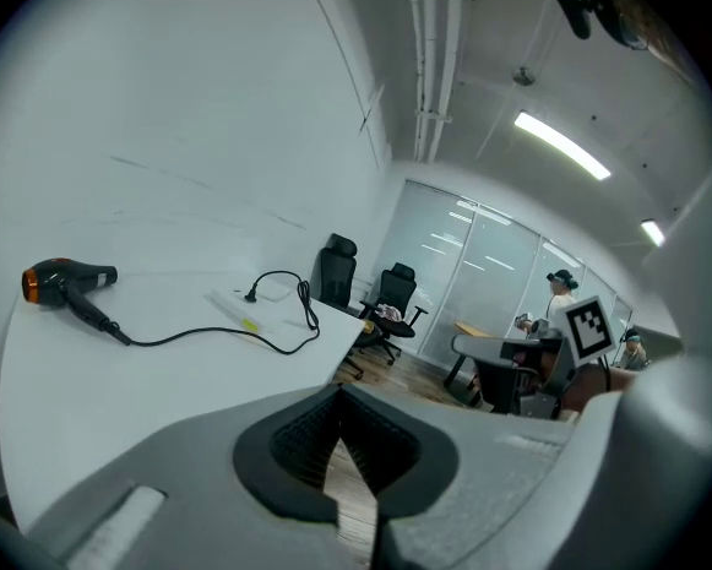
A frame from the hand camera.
**In this picture, how far from the camera is point x=494, y=210? Answer in a sentence.**
It's about 7.4 feet away.

**Taking 16 feet as the threshold, is point x=509, y=336 beyond it from the camera? Write 1 for yes and 0 for no.**
0

**What distance is point x=229, y=139 from the camera at? Answer in a sentence.**
Its depth is about 1.5 feet.

**Give me the depth of point x=439, y=335. Tell me briefly.**
Looks like 8.2 feet.

**Which one's nearer, point x=411, y=346 or point x=321, y=249? Tell me briefly.**
Point x=321, y=249, by the look of it.

**Let me know the depth of point x=261, y=235. Tell me briefly.**
About 2.7 feet from the camera.

**Compute the norm of the vector from point x=439, y=335 to point x=509, y=336. Tell me briefly.**
Close to 3.6 feet.

